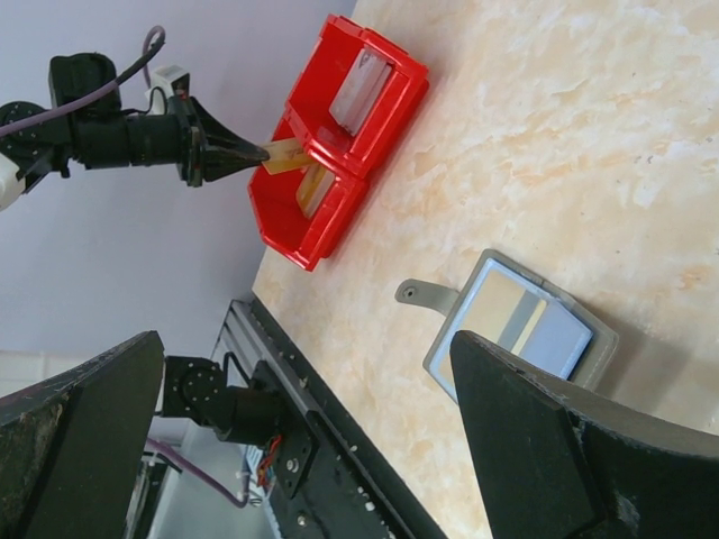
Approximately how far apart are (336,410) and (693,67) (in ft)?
1.258

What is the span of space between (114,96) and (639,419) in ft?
1.823

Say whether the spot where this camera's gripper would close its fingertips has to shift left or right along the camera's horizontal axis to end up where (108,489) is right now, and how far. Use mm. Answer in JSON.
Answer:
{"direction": "left", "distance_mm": 40}

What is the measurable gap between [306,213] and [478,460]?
535 millimetres

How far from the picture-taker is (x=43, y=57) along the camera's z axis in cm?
61.6

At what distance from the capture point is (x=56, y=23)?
61.3cm

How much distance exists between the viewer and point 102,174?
68.4 centimetres

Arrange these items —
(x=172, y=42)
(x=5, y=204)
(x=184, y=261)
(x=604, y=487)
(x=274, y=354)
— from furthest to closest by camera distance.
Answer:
(x=184, y=261)
(x=172, y=42)
(x=274, y=354)
(x=5, y=204)
(x=604, y=487)

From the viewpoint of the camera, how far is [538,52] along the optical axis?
1.244 feet

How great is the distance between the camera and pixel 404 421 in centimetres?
39.2

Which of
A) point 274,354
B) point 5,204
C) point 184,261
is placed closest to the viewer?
point 5,204

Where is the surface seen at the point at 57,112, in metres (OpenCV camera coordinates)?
(-0.295, -0.153, 0.449)

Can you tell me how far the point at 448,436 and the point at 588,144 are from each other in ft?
0.709

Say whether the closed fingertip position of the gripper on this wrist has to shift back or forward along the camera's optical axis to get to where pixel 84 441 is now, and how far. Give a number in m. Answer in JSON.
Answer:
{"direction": "back", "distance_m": 0.056}

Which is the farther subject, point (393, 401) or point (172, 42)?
point (172, 42)

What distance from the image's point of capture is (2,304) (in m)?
0.670

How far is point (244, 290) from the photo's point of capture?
2.736 feet

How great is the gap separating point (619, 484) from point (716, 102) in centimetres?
26.8

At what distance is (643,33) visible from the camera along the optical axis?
0.310 metres

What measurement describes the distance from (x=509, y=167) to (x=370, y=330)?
0.192 m

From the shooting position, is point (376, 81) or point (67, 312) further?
point (67, 312)

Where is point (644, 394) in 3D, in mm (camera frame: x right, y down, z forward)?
(141, 63, 253)

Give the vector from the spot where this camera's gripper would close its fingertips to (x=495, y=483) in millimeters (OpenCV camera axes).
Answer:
(48, 28, -33)

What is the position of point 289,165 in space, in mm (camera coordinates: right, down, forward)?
(-88, -129, 599)

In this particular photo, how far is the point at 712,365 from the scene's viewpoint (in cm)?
23.2

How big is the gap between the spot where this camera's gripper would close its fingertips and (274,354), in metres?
0.500
